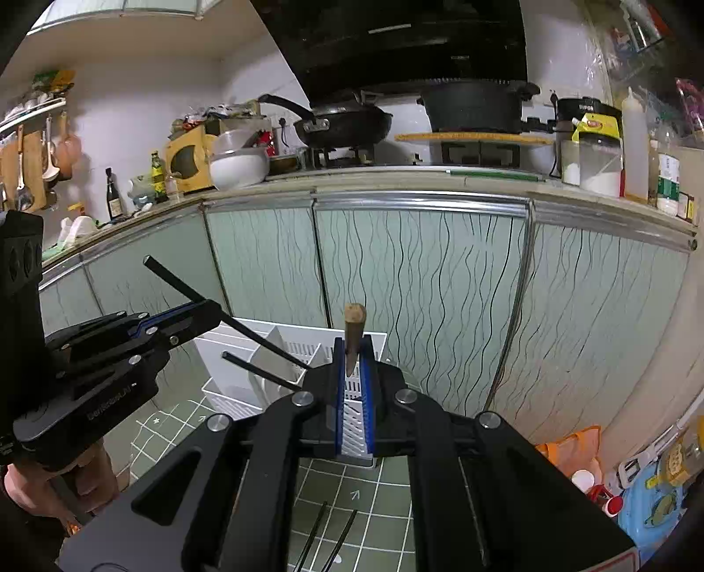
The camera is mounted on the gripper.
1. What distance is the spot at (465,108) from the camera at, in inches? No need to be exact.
21
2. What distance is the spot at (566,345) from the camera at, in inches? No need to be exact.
16
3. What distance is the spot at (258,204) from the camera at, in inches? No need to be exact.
26
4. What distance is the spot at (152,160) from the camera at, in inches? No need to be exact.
38
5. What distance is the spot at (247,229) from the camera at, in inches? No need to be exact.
29
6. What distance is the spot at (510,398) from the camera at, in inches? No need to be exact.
21
